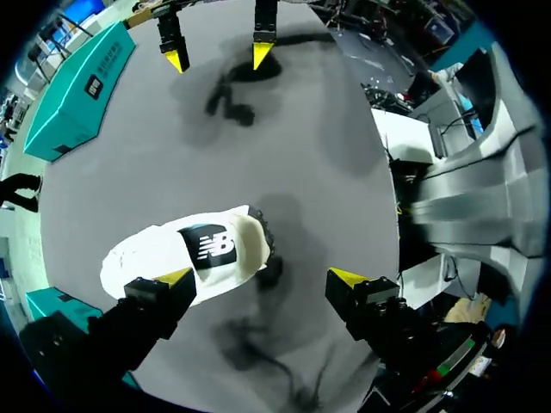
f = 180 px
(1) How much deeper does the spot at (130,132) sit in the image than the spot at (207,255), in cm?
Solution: 4.3 cm
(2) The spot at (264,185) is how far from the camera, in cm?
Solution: 27.0 cm
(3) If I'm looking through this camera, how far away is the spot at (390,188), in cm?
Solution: 28.7 cm
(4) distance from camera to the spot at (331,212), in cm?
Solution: 27.3 cm
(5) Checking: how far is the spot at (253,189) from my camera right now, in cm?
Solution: 26.8 cm
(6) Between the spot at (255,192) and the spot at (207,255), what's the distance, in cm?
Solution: 11.3 cm
